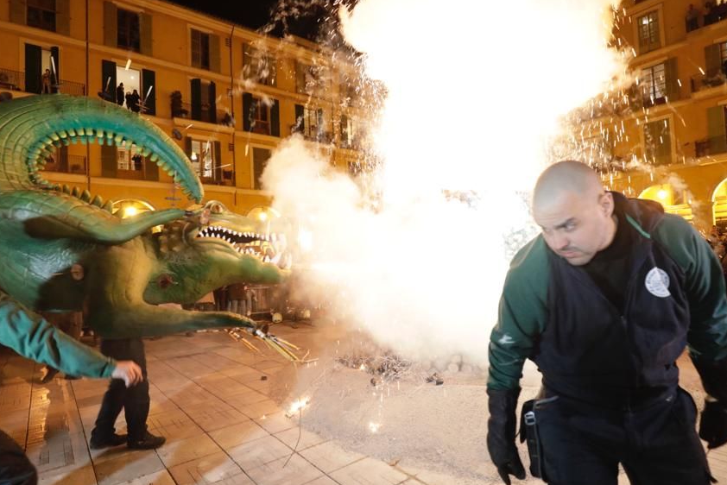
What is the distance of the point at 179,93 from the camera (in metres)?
22.4

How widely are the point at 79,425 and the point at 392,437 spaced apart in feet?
11.8

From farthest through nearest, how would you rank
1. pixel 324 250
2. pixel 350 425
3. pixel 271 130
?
pixel 271 130
pixel 324 250
pixel 350 425

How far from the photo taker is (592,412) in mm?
1787

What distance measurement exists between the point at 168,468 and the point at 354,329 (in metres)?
5.68

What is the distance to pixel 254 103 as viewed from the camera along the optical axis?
996 inches

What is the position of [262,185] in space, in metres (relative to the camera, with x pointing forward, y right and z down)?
(24.92, -6.27, -3.52)

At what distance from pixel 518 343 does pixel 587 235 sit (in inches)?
22.7

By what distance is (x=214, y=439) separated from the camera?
4077mm

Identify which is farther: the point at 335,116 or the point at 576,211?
the point at 335,116

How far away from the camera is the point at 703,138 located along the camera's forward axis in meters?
19.6

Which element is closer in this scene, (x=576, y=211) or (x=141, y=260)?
(x=576, y=211)

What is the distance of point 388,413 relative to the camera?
4.15 meters

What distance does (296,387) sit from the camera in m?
5.32

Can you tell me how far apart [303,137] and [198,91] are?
718cm

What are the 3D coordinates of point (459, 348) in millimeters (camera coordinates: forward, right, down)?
(6145, 1458, 1613)

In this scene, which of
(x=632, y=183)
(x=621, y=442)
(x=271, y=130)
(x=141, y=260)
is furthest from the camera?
(x=271, y=130)

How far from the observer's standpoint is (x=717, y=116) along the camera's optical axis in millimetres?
19278

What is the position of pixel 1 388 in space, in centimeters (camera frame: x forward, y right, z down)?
(589, -536, 217)

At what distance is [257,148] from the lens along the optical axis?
24769mm

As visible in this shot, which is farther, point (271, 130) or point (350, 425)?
point (271, 130)

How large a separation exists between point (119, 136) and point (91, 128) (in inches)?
7.3

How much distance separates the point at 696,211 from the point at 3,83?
31.6 meters
